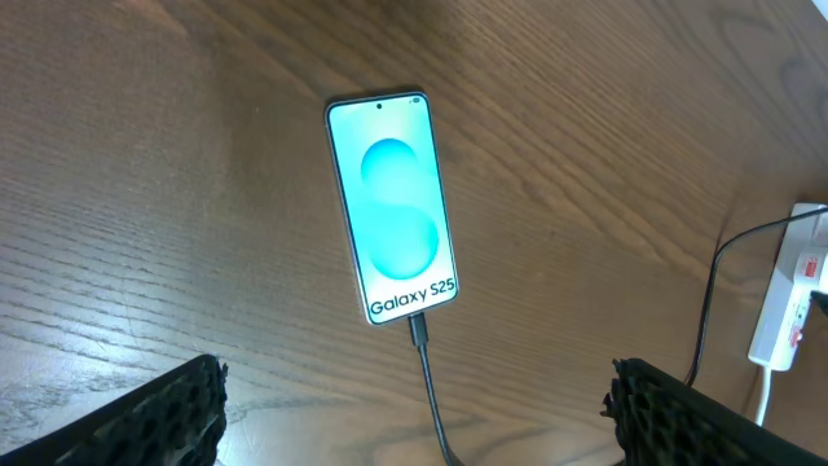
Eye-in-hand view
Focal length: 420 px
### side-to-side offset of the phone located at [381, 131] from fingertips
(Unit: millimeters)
23 left

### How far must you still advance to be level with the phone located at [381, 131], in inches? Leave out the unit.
8

